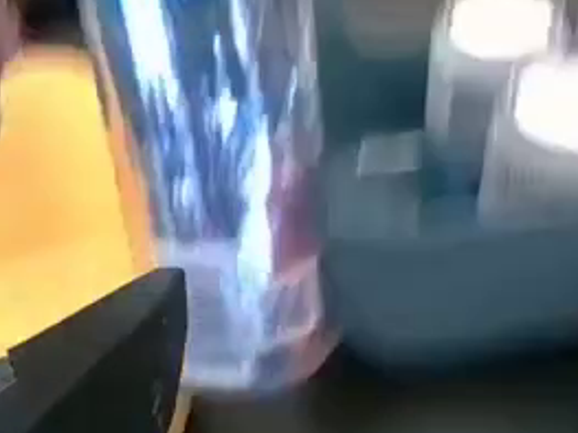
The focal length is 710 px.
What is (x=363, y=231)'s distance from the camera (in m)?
0.259

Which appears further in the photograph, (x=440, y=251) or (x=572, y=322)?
(x=572, y=322)

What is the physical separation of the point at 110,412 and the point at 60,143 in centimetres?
30.7

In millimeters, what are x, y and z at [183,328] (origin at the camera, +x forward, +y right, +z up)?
(106, -15, -16)

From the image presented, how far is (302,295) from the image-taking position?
18.7 centimetres

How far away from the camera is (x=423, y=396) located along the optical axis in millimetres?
340

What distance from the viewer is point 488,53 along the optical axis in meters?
0.315

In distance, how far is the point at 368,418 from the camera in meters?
0.335

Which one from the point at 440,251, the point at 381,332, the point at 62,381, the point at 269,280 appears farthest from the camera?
the point at 381,332

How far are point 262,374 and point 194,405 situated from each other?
169 millimetres

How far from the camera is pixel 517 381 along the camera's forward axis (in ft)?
1.117

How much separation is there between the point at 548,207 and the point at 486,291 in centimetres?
5.7

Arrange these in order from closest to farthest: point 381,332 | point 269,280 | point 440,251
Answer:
1. point 269,280
2. point 440,251
3. point 381,332

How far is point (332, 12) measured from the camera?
387 mm

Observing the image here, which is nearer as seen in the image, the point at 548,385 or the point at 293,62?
the point at 293,62

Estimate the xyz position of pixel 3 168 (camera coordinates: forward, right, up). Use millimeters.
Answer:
(366, -144, 25)

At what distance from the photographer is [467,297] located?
0.301 metres

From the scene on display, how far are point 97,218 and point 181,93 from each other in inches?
9.94

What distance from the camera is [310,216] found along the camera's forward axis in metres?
0.179

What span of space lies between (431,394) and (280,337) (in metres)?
0.176

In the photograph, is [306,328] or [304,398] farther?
[304,398]

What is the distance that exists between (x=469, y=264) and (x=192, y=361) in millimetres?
133

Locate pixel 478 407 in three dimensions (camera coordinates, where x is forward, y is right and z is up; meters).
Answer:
(0.333, 0.088, -0.088)
